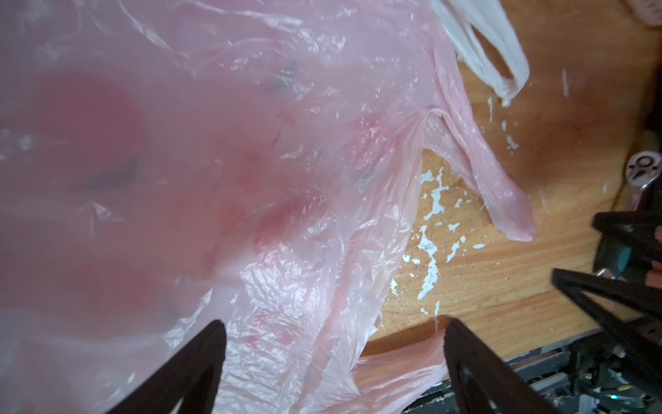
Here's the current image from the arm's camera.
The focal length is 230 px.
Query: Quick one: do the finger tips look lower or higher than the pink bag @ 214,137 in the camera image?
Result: Lower.
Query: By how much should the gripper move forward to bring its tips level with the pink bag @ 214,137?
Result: 10.2 centimeters.
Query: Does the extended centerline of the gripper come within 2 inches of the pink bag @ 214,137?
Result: No.
